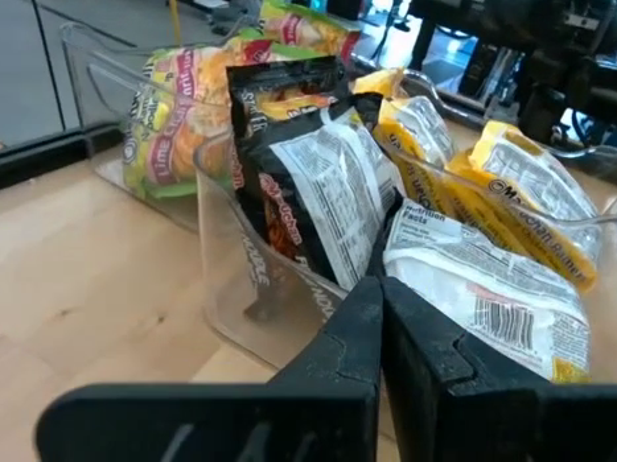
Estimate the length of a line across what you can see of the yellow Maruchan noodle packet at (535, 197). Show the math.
Actual size ≈ 13.6 cm
Edge pixels: (481, 136), (595, 264)
Size in pixels = sqrt((595 - 481)^2 + (264 - 136)^2) = 171 px
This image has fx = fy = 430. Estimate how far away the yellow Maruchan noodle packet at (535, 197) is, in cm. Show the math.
Depth = focal length * actual size / size in pixels = 430 * 13.6 / 171 = 34.2 cm
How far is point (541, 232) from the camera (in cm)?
32.2
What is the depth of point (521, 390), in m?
0.038
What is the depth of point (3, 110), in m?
1.912
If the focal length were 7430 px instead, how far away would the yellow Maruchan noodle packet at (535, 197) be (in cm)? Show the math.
Depth = focal length * actual size / size in pixels = 7430 * 13.6 / 171 = 590.9 cm
